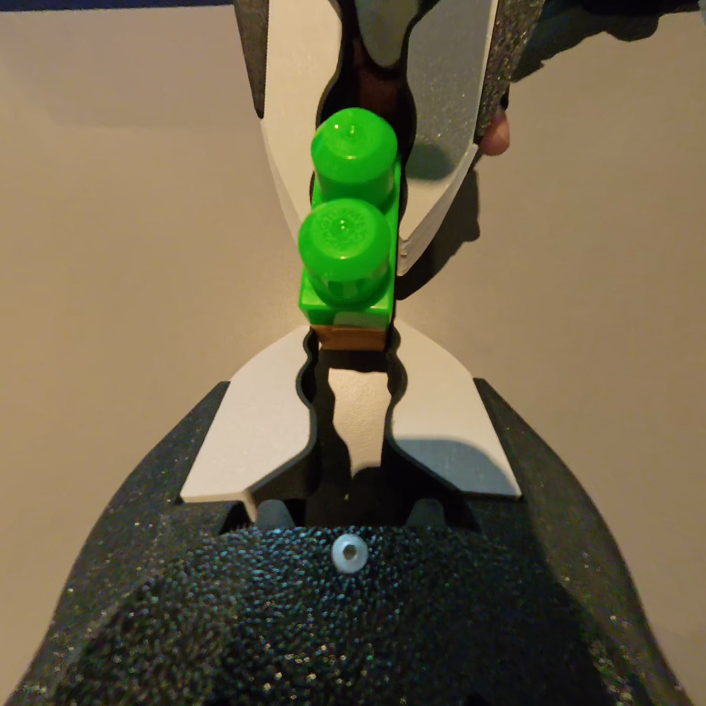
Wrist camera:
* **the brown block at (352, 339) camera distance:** 124 mm
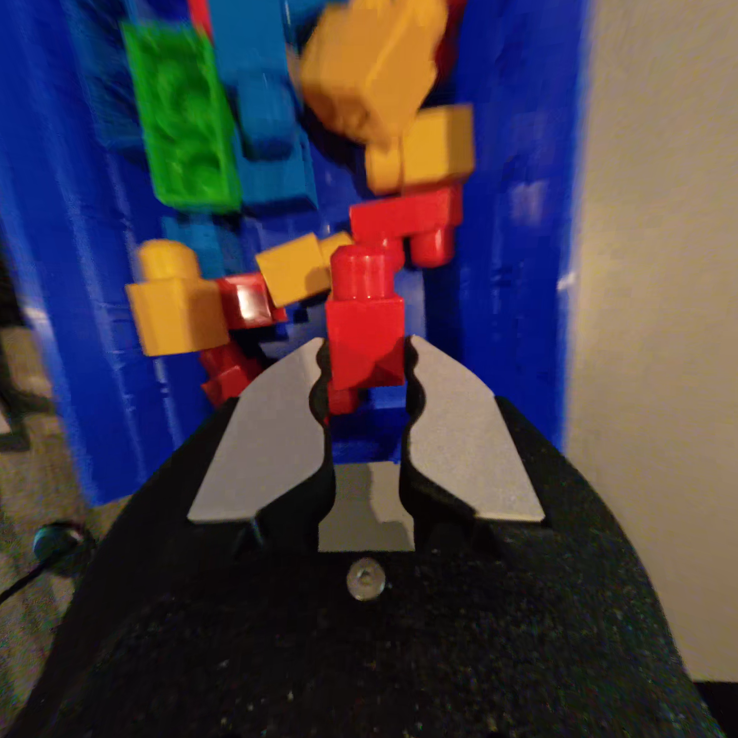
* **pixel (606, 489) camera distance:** 240 mm
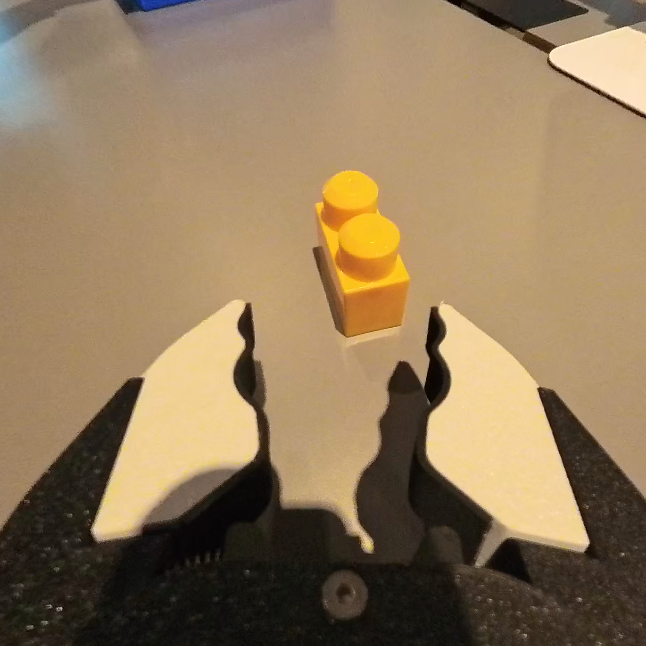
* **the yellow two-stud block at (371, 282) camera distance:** 171 mm
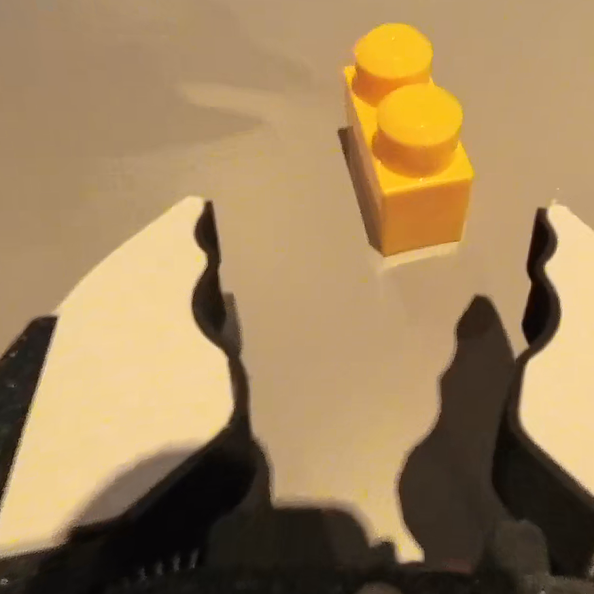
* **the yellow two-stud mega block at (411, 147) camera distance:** 157 mm
